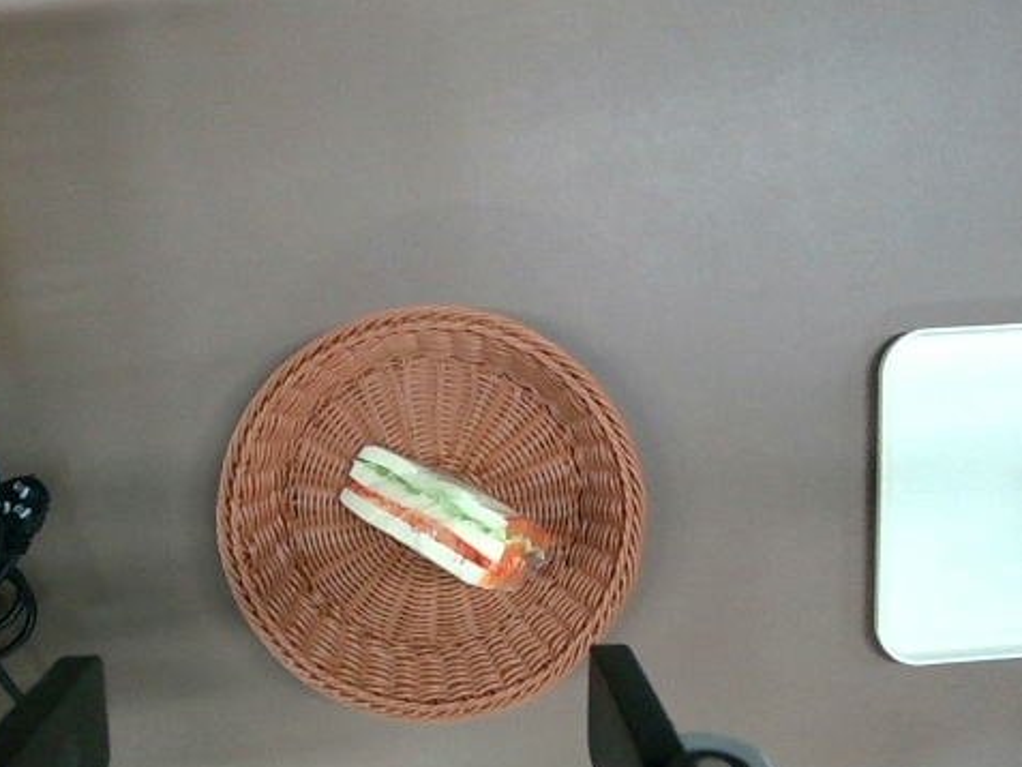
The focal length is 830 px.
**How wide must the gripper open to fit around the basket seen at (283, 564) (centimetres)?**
29.3cm

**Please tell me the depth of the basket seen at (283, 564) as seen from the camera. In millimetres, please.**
601mm

